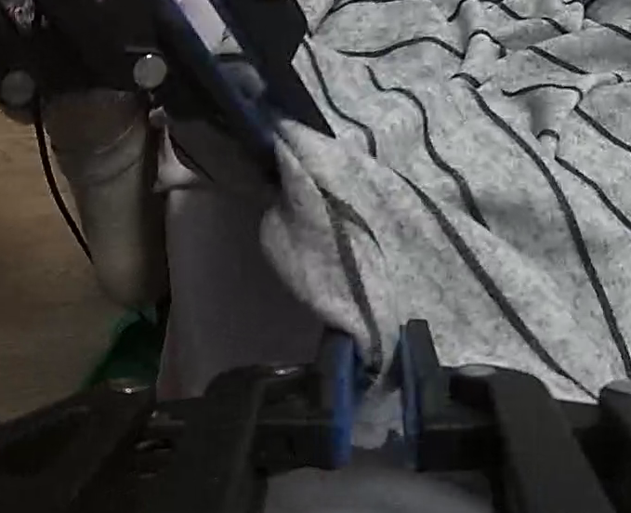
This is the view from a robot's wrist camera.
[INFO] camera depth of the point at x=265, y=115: 17.0 cm.
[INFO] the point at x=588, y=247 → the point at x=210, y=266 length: 14.9 cm.
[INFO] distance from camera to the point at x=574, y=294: 21.5 cm.
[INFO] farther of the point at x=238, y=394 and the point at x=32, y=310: The point at x=32, y=310.
